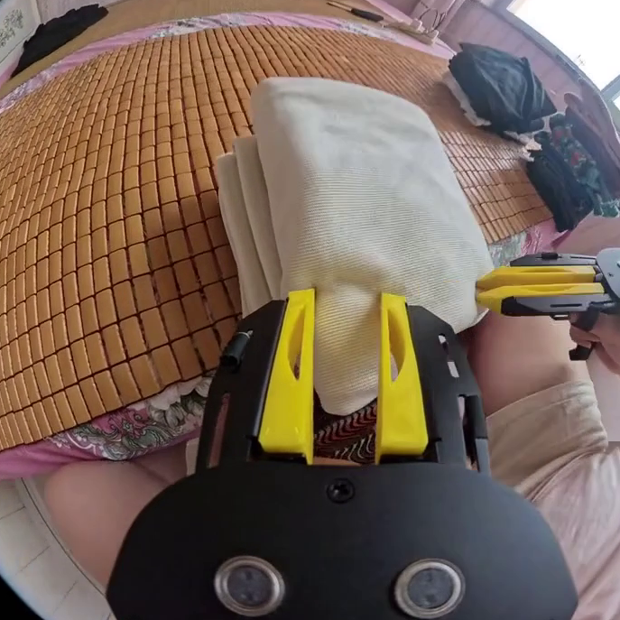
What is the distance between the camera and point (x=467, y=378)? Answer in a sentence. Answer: Relative to the camera, point (x=467, y=378) sits at a depth of 0.073 metres.
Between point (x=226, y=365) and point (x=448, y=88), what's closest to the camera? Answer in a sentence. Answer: Looking at point (x=226, y=365) and point (x=448, y=88), the camera sits closer to point (x=226, y=365).
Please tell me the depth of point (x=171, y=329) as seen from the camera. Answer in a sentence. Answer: From the lens, point (x=171, y=329) is about 0.248 metres away.
